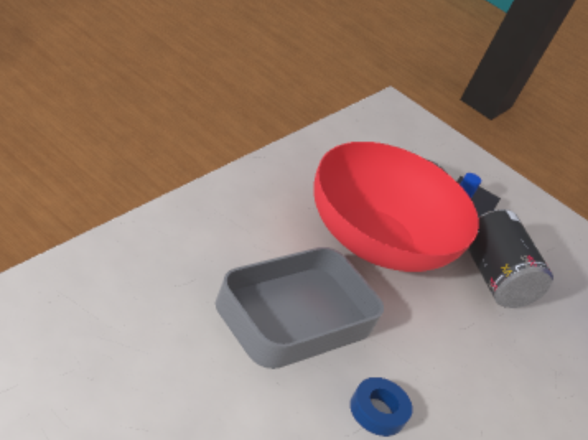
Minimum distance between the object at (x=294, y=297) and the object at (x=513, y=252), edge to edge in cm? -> 17.3 centimeters
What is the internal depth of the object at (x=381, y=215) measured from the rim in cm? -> 6.7 centimeters
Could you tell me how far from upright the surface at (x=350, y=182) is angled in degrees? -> 51 degrees
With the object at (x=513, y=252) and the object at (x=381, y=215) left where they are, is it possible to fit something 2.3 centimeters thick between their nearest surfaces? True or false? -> False
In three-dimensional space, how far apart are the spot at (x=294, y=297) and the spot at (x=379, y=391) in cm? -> 15.2 centimeters
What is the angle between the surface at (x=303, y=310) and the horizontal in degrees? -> 0 degrees
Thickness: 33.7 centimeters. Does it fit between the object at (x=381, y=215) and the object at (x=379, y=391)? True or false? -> False
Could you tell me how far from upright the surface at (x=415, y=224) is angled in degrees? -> 63 degrees
